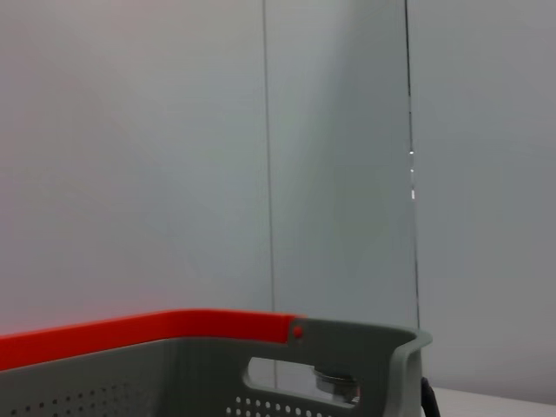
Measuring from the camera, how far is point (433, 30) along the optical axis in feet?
3.027

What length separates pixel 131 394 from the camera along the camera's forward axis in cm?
44.9

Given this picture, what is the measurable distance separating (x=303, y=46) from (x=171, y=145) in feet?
0.902

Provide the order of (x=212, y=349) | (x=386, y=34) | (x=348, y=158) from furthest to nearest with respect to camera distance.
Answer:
1. (x=386, y=34)
2. (x=348, y=158)
3. (x=212, y=349)

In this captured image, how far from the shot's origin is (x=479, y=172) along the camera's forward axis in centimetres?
88.2

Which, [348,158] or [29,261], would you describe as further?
[348,158]

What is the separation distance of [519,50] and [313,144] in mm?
404

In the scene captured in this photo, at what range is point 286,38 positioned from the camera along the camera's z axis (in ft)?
2.205

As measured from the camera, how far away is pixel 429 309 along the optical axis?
92.4 cm

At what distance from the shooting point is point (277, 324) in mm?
443

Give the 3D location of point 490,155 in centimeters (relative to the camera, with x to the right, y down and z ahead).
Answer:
(35.7, -9.2, 87.3)

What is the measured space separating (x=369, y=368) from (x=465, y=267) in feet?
1.872

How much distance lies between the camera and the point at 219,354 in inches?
18.53

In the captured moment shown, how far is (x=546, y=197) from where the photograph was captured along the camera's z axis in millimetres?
829

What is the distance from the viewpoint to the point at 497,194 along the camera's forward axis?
867 millimetres

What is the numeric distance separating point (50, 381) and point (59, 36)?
27.1cm

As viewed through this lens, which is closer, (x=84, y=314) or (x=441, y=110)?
(x=84, y=314)

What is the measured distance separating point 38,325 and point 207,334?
0.464 ft

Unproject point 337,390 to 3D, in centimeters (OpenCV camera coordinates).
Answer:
(6.7, 18.3, 54.6)

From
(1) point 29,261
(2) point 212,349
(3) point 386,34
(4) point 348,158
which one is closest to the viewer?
(1) point 29,261

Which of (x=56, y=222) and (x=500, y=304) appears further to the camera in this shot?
(x=500, y=304)

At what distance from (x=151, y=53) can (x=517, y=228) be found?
636 millimetres

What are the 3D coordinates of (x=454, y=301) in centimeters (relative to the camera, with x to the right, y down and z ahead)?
(30.8, 15.0, 90.1)
